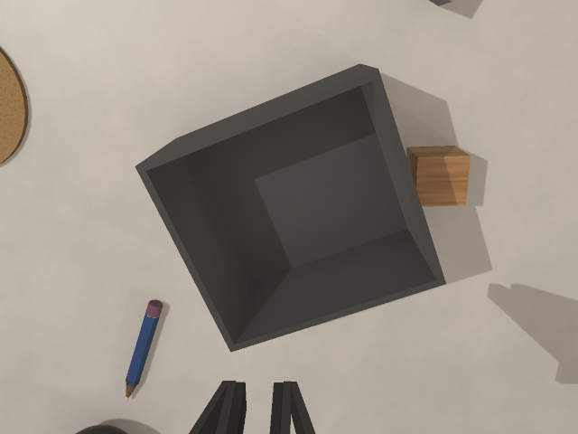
Approach-axis distance from fingertips to the pencil located at (143, 345), please. Write numbers in words.
Answer:
twenty centimetres
how far ahead of the gripper tips is the bin located at (296, 210) along its axis
Write numbers in words.
Answer:
twenty centimetres
Compute the left/right, up/down and forward/back components of the move to the cube located at (440, 174), in the hand frame. Write numbers in words.
Answer:
right: nine centimetres; up: one centimetre; forward: seventeen centimetres
Which side would I find the pencil located at (143, 345) on relative to my fingers, left or right?
Answer:
left
Which way, and how far, should the hand shift sideways to be centered on the point at (534, 297)? Write numbers in words.
Answer:
right: eighteen centimetres
How far do you have to raise or lower the gripper, in its own frame, to point straight at the point at (432, 103)? Write numbers in words.
Answer:
up: five centimetres
Q: fingertip offset to the point at (80, 174) in gripper frame? Write numbers in words.
Answer:
left: fourteen centimetres; up: zero centimetres; forward: twenty-one centimetres
In gripper-forward terms, how far away is the point at (534, 297) from the tips? Write numbers in words.
Answer:
twenty centimetres
